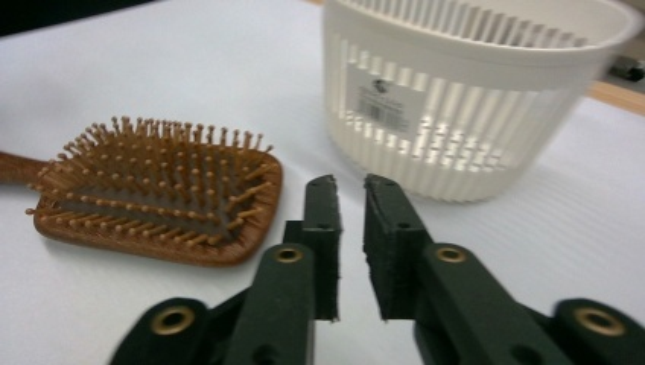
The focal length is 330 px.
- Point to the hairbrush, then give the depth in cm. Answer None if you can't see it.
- 160,198, 18 centimetres
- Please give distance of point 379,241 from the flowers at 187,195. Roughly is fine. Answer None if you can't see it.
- None
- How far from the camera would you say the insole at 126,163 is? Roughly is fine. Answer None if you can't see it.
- None
